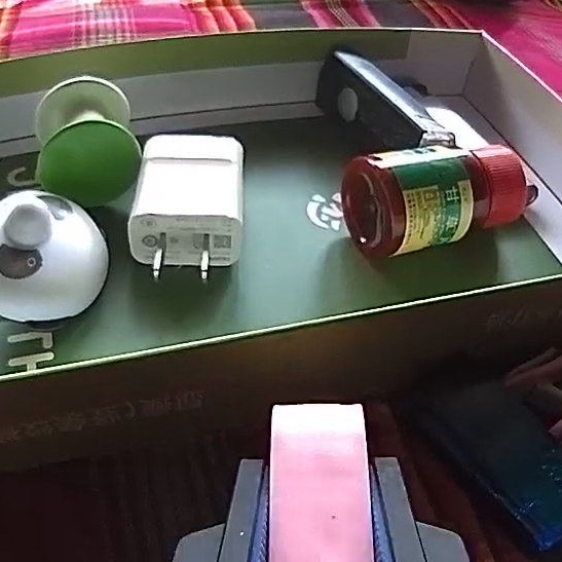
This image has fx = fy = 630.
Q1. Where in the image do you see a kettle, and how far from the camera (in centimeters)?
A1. I don't see a kettle.

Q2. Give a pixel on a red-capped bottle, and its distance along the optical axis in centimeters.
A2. [434, 202], 18.0 centimetres

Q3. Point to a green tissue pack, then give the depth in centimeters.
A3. I don't see the green tissue pack anywhere in the frame.

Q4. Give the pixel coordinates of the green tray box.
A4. [67, 426]

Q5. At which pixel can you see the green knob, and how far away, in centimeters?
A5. [88, 140], 17.8 centimetres

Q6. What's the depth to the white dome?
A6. 15.5 centimetres.

